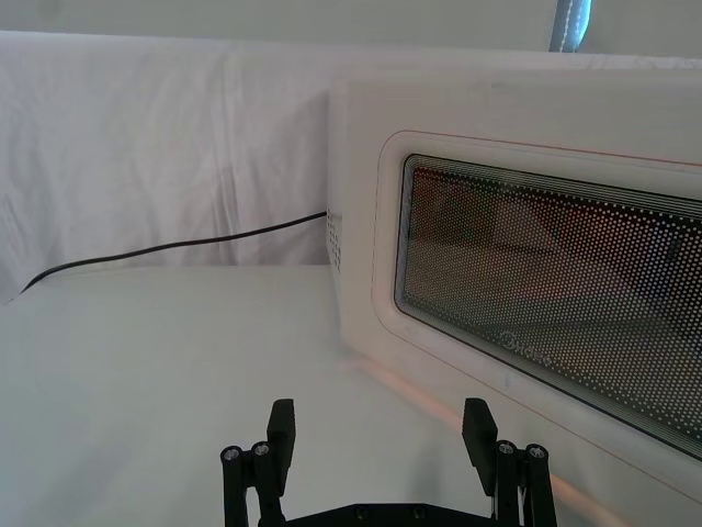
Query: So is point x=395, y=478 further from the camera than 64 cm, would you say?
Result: no
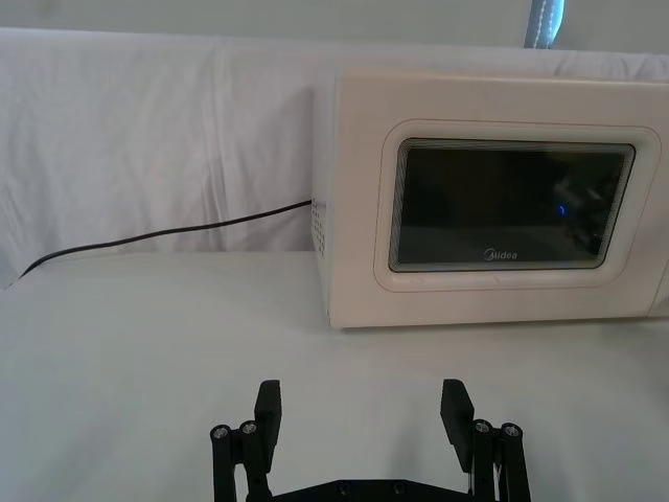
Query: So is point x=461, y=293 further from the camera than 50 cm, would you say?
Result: no
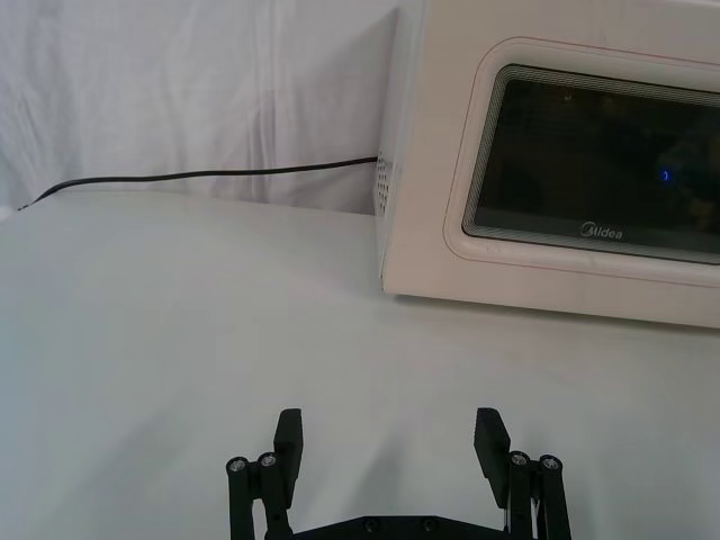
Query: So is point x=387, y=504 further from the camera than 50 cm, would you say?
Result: no
